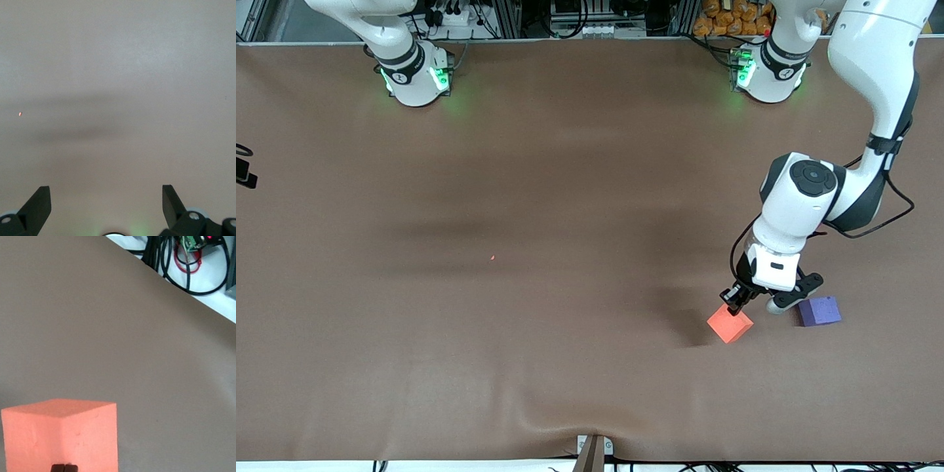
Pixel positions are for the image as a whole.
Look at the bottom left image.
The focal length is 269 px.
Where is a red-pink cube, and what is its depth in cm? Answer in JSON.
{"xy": [60, 445], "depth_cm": 15.9}
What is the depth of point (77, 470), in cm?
15.3
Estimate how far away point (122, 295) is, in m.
0.366
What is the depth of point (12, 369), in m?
0.311
